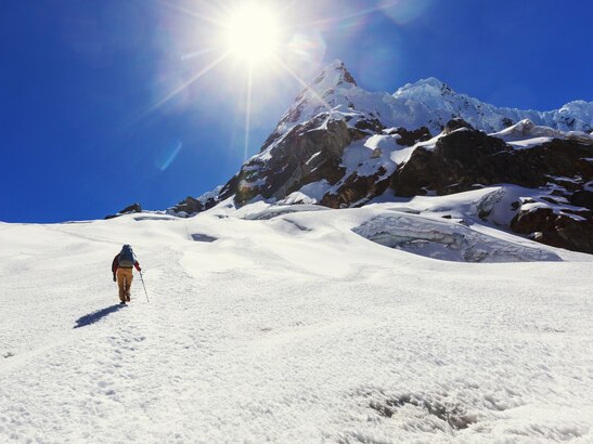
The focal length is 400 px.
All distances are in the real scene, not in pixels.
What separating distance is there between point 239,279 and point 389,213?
32.3m

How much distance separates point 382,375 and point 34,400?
5.42 metres

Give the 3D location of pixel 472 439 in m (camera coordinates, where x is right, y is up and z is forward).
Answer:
(2.36, -2.92, 5.30)

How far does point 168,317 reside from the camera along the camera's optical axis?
1050 cm

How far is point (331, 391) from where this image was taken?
6.21m

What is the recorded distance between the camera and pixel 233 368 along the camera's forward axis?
7129mm

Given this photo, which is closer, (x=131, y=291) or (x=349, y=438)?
(x=349, y=438)

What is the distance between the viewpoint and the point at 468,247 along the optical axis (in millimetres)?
40321

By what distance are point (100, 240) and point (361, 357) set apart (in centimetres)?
3055

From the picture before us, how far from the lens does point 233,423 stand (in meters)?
5.32

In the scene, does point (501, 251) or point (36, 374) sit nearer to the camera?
point (36, 374)

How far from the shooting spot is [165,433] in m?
5.05

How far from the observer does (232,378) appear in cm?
669

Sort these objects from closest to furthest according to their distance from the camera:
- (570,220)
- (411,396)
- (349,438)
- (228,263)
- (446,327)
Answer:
(349,438), (411,396), (446,327), (228,263), (570,220)

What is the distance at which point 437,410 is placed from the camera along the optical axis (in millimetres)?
5887

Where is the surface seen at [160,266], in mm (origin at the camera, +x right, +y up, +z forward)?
(-6475, -2157, 18882)

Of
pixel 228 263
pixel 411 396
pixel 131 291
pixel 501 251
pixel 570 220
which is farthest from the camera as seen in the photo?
pixel 570 220

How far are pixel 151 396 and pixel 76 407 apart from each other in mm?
1010

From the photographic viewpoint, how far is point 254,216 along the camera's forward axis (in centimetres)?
6238

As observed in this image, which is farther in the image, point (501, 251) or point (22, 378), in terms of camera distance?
point (501, 251)

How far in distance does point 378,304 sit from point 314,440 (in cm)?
763

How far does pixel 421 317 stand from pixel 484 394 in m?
4.07

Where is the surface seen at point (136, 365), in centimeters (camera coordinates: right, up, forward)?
(-294, -263, 724)
